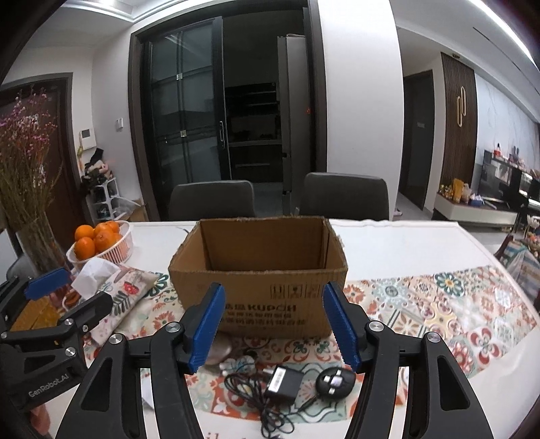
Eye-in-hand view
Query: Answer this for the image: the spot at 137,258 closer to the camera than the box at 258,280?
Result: nope
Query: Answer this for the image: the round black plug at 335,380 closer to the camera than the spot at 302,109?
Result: yep
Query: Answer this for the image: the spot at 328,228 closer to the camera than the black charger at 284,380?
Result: nope
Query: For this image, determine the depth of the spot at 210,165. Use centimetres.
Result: 156 centimetres
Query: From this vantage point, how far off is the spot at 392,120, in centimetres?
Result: 115 centimetres
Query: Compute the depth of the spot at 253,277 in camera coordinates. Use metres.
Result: 0.24 metres
